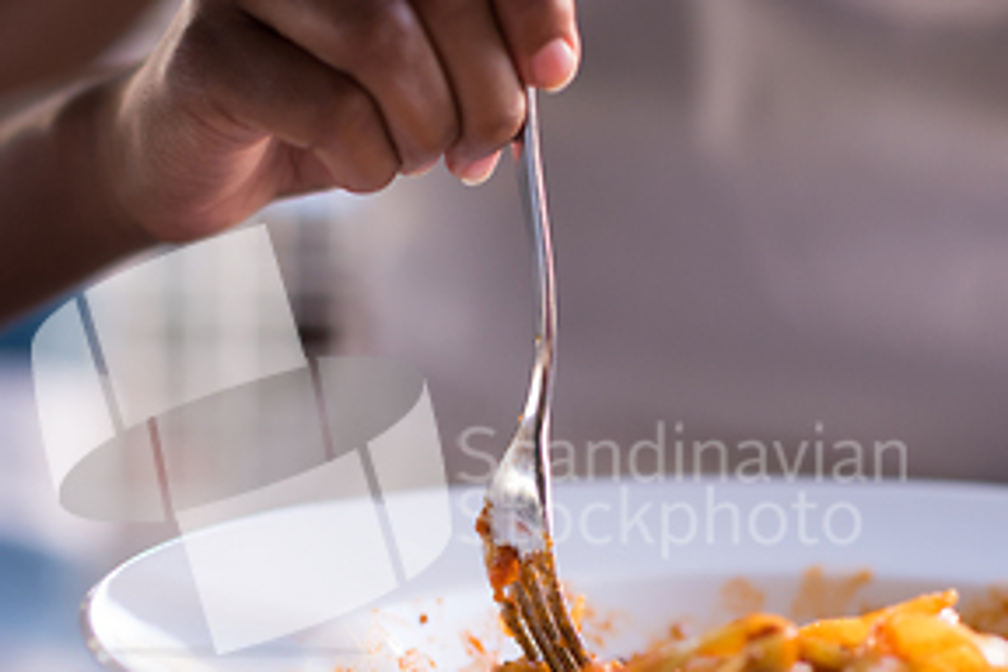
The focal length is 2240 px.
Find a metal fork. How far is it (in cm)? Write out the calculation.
Pixel: (526, 456)
Opposite edges: (533, 92), (533, 659)
Size in pixels = 659 - 92 = 567 px
Physical size ≈ 11.6 cm
Distance from the camera = focal length * physical size / size in pixels = 2240 * 11.6 / 567 = 45.8 cm
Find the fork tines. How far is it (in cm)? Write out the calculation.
Pixel: (544, 617)
Opposite edges: (523, 561), (561, 670)
Size in pixels = sqrt((561 - 523)^2 + (670 - 561)^2) = 115 px
Physical size ≈ 2.3 cm
Distance from the camera = focal length * physical size / size in pixels = 2240 * 2.3 / 115 = 44.8 cm
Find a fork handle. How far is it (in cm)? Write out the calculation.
Pixel: (540, 271)
Opposite edges: (530, 92), (544, 488)
Size in pixels = sqrt((544 - 530)^2 + (488 - 92)^2) = 396 px
Physical size ≈ 7.9 cm
Distance from the camera = focal length * physical size / size in pixels = 2240 * 7.9 / 396 = 44.7 cm
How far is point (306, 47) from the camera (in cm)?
45.0
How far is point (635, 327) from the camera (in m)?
0.669
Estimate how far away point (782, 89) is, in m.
0.657
